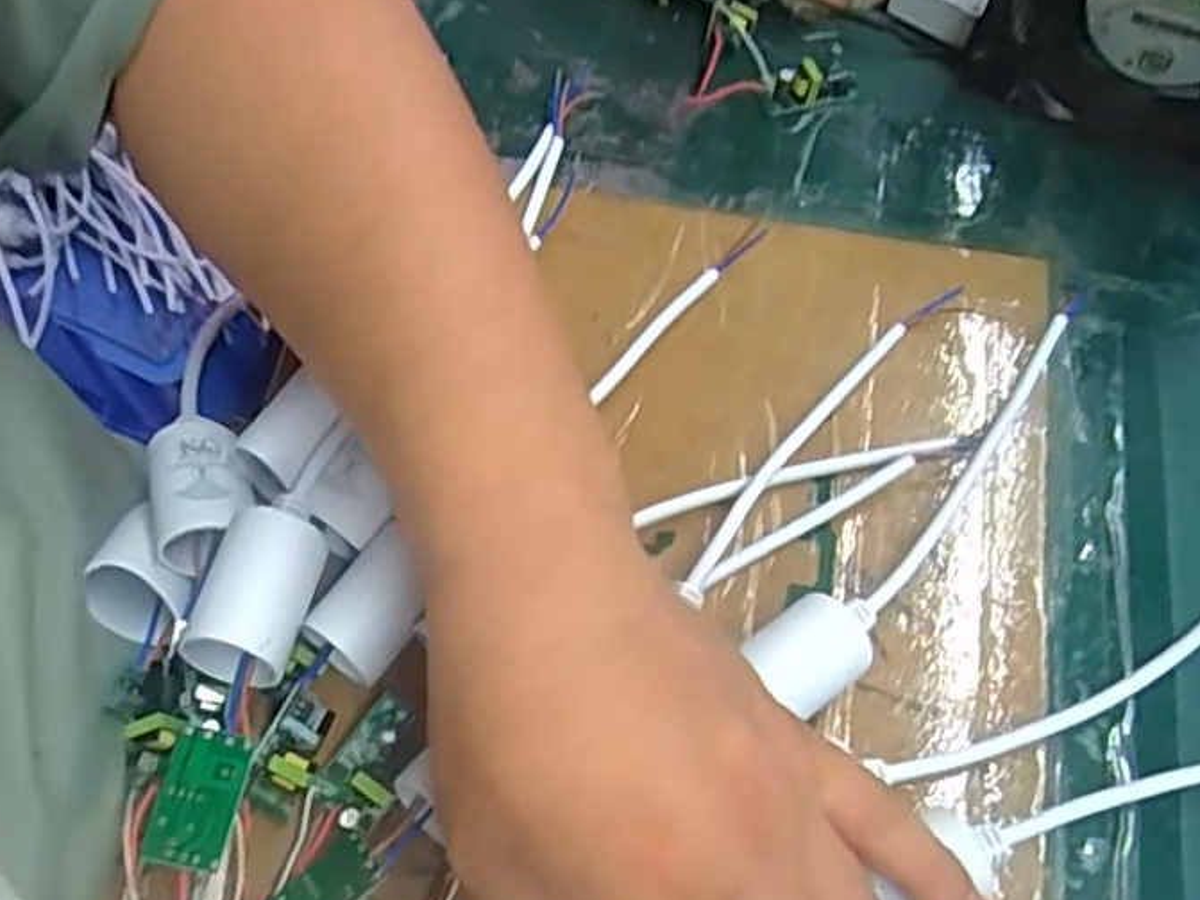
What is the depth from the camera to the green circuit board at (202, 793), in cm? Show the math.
Edges: (219, 732), (172, 869)
Physical size across the line of sight ≈ 3.8 cm
Size in pixels = √((219 - 172)² + (869 - 732)²) = 145 px
Focal length ≈ 1010 px
Distance from the camera = focal length · physical size / size in pixels = 1010 · 3.8 / 145 = 26.5 cm
